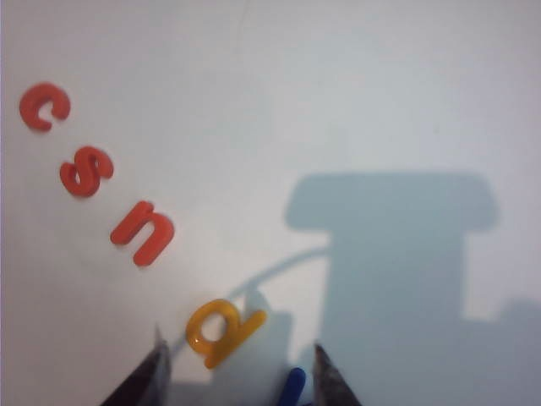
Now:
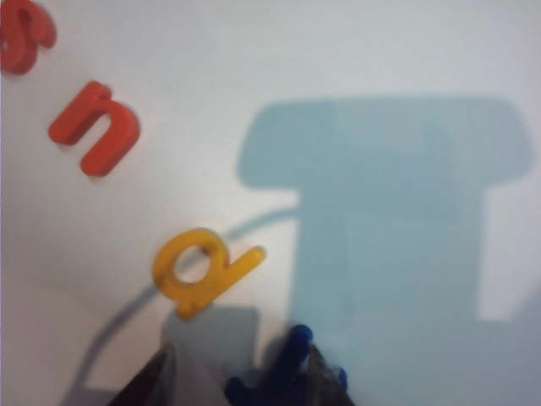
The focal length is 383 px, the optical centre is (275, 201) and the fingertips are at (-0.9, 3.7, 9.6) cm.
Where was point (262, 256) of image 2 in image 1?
[264, 318]
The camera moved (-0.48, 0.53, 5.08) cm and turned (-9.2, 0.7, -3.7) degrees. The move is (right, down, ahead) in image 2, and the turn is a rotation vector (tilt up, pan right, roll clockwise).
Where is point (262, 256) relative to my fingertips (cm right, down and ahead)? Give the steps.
Same point in image 1: (264, 318)
Lens distortion: small
Corrected for the turn = (264, 318) rotated by (9.2, -0.7, 3.7) degrees = (254, 252)
Shift in x = 254 - 262 = -8 px, too small to triangulate
Depth by eye ≈ 11.5 cm
Right of the camera = (x - centre x) * depth / focal length = (262 - 275) * 11.5 / 383 = -0.4 cm
Down from the camera = (y - centre y) * depth / focal length = (256 - 201) * 11.5 / 383 = 1.7 cm
From the fingertips = (right, down, depth) - fingertips = (-0.4, 1.7, 11.5) - (-0.9, 3.7, 9.6) = (0.5, -2.0, 1.9) cm
If I closed now, would that point be between the fingertips? no
